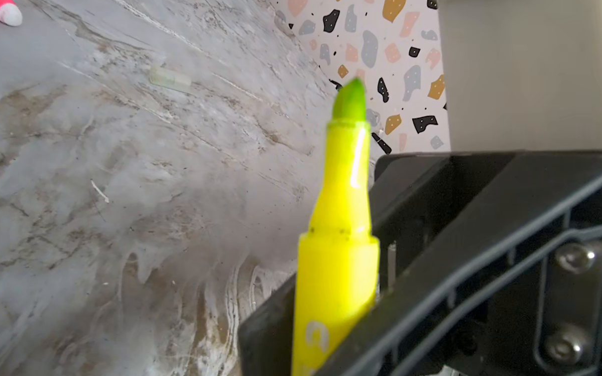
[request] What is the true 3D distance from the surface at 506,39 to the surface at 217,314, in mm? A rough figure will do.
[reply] 216 millimetres
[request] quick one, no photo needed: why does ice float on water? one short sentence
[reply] Ice is less dense than liquid water, so it floats.
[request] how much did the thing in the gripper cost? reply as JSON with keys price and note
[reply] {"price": null, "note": "can't tell from a photo"}
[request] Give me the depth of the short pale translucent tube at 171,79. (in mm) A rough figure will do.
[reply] 352 millimetres
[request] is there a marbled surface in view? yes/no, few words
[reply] Yes, a grey marbled one.
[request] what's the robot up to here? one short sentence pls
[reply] The gripper appears to be holding a marker over a tabletop.
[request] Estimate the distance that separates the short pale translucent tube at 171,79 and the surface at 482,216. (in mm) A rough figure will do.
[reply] 343 millimetres
